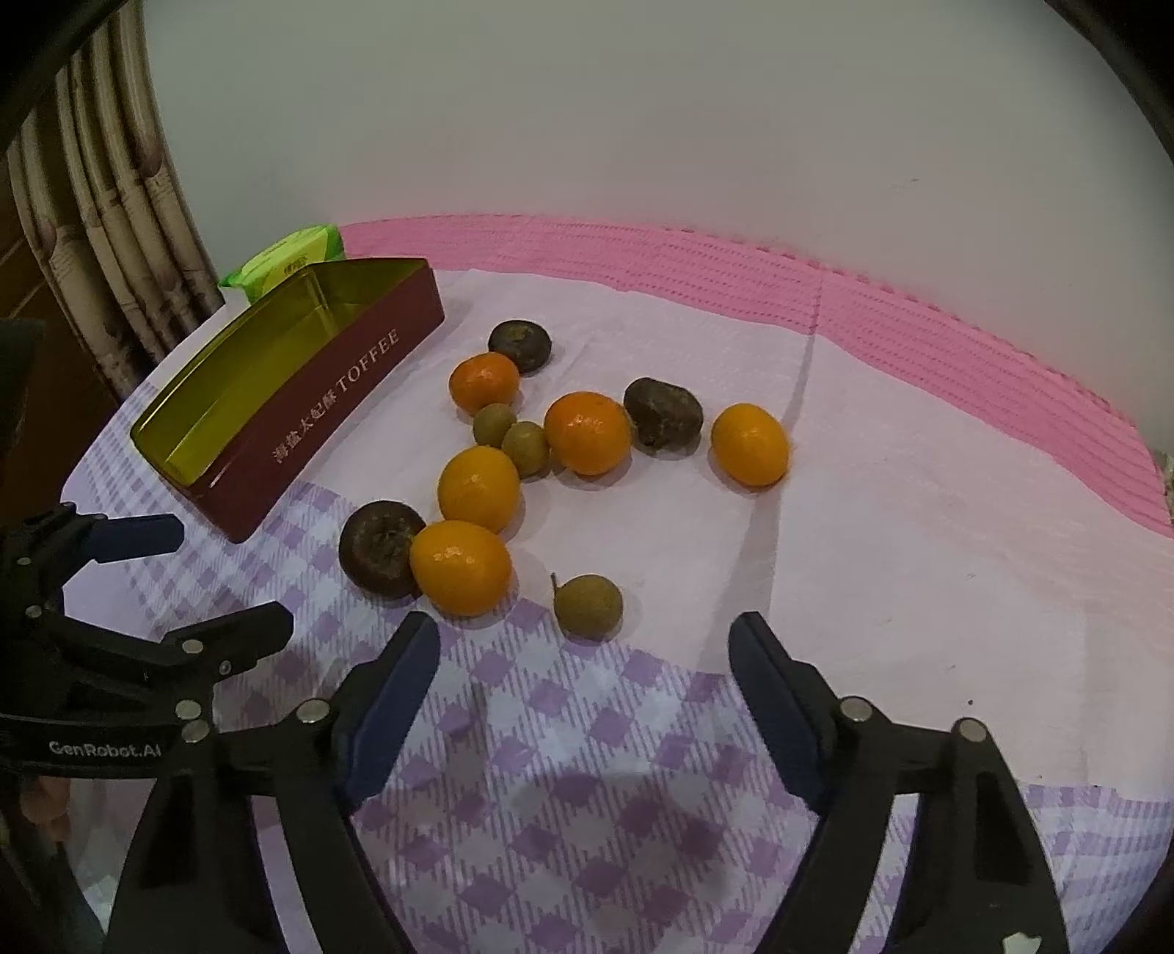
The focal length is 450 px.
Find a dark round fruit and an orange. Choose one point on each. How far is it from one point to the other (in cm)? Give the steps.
Dark round fruit: at (376, 534), depth ~ 17.4 cm
Orange: at (462, 568), depth ~ 16.0 cm
Difference across the image ~ 4.3 cm
Depth difference = 17.4 - 16.0 = 1.4 cm
Total distance = sqrt(difference across the image**2 + depth difference**2) = sqrt(4.3**2 + 1.4**2) = 4.5 cm
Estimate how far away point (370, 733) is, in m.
0.069
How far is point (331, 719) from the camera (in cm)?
6.8
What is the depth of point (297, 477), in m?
0.235
